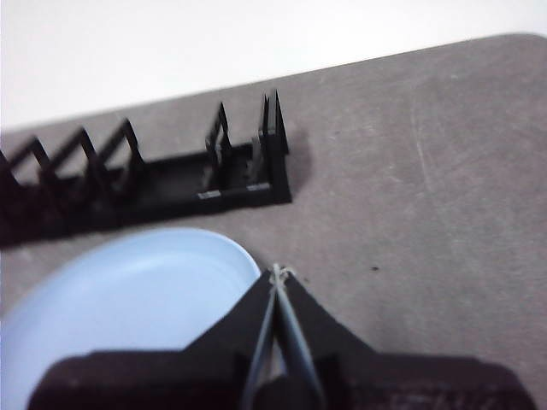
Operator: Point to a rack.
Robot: x=155, y=183
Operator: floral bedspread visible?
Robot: Nope
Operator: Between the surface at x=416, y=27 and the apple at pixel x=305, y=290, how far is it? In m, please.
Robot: Not in view
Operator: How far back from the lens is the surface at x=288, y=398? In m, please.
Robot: Approx. 0.088 m
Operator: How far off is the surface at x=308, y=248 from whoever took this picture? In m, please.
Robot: Approx. 0.322 m
